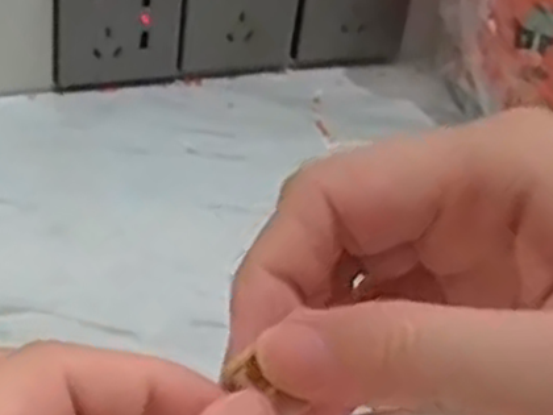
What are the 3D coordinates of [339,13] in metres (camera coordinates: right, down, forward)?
(0.043, -0.136, 0.696)

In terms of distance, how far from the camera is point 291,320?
0.205 meters

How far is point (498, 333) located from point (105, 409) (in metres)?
0.077

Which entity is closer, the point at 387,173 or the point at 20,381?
the point at 20,381

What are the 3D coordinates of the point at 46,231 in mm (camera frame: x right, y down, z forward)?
(-122, 13, 515)

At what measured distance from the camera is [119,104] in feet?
2.066

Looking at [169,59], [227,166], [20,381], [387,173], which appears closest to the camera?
[20,381]

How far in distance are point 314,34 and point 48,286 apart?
0.308 meters

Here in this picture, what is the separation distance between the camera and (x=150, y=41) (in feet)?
2.098

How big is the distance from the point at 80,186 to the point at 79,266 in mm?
74

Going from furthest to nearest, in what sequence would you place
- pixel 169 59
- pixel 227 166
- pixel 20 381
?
pixel 169 59 > pixel 227 166 > pixel 20 381

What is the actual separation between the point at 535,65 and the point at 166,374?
47.7 centimetres

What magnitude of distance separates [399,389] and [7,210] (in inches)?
14.80

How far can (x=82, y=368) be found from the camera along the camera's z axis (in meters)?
0.190

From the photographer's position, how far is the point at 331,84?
690 mm

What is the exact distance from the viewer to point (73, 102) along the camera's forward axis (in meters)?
0.628

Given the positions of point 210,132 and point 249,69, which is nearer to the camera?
point 210,132

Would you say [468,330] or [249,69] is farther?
[249,69]

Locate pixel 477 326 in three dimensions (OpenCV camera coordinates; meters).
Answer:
(0.038, 0.022, 0.187)

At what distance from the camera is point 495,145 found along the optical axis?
0.200 metres

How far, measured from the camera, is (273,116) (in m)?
0.649

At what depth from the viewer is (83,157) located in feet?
1.881

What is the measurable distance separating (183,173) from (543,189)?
398 mm
